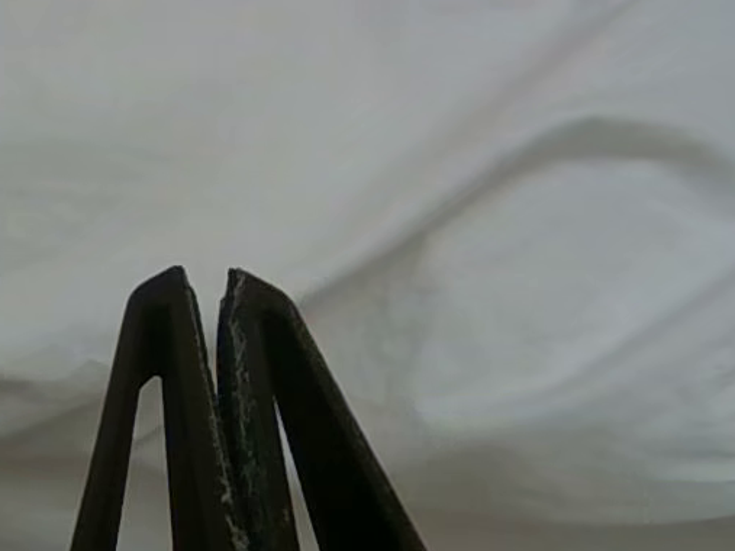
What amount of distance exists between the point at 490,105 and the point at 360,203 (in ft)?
0.162

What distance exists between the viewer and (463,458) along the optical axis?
0.282m

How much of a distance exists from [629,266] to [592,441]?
0.051 m

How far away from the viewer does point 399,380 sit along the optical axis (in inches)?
11.02

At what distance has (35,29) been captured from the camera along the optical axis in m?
0.250

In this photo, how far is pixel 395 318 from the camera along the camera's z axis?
0.278 m

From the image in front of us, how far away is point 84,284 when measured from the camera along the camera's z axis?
24.1 centimetres

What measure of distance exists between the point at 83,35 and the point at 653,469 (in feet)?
0.658

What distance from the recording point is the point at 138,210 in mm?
249

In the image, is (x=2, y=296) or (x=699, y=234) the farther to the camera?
(x=699, y=234)

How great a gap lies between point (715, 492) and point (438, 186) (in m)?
0.117

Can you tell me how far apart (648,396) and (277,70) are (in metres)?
0.138

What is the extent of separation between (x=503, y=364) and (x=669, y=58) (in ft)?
0.332

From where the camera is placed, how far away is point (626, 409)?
0.281 metres

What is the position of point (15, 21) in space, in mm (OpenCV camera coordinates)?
(-96, -71, 248)

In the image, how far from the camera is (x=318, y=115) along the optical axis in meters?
0.275

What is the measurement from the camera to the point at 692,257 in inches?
11.62

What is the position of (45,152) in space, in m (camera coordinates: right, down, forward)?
(-0.086, -0.033, 0.243)

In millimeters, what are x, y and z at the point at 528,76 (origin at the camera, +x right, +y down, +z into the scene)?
(44, -57, 293)
